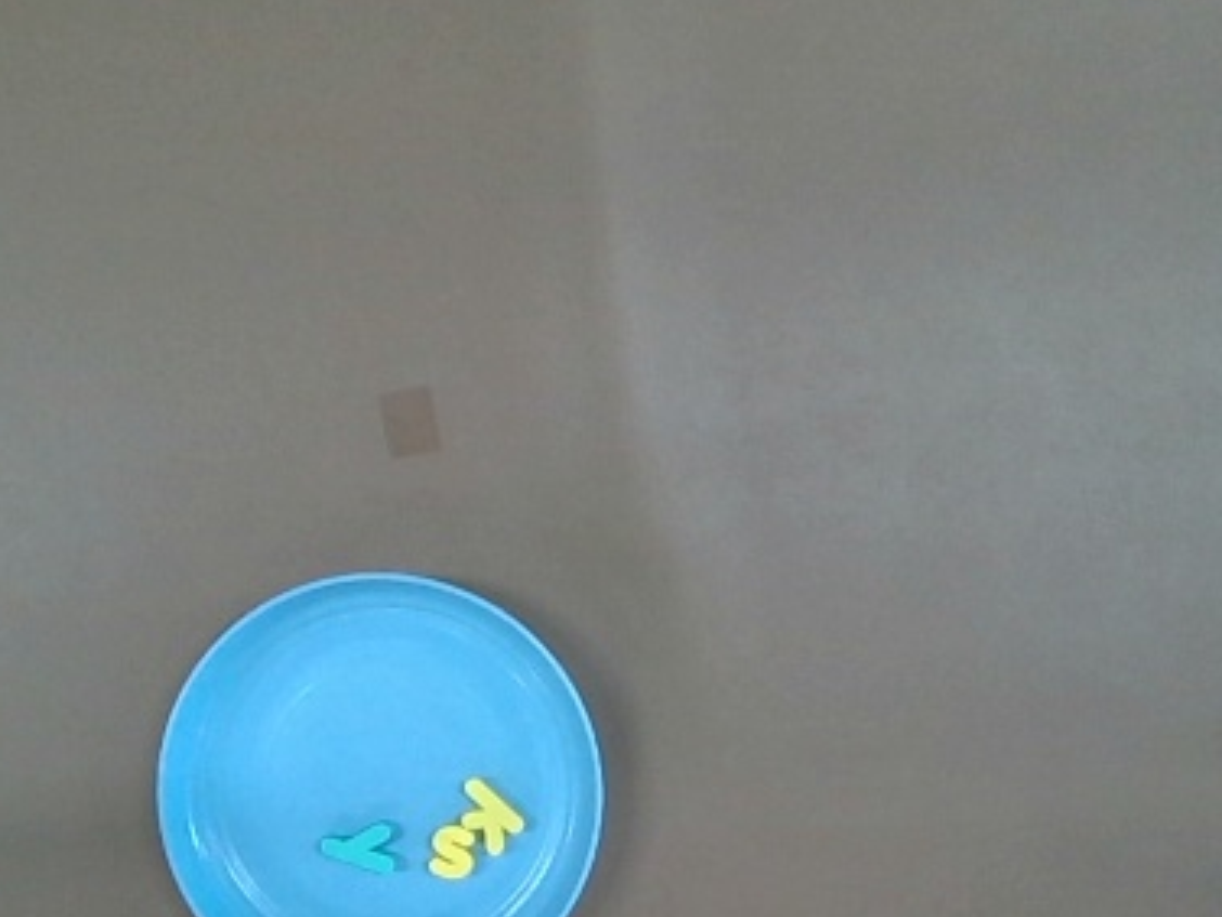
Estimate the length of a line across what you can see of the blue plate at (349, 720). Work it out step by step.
Physical span ≈ 19.7 cm
Edge pixels: (160, 795), (602, 795)
Span in the image = 602 − 160 = 442 px
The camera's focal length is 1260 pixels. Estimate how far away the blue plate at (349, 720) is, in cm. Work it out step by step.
Distance = focal length × physical span / span in the image = 1260 × 19.7 / 442 = 56.2 cm
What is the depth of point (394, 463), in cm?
57.2
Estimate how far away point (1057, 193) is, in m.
0.561
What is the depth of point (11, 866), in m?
0.585
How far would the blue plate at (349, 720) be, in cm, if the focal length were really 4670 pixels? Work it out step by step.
Distance = focal length × physical span / span in the image = 4670 × 19.7 / 442 = 208.1 cm
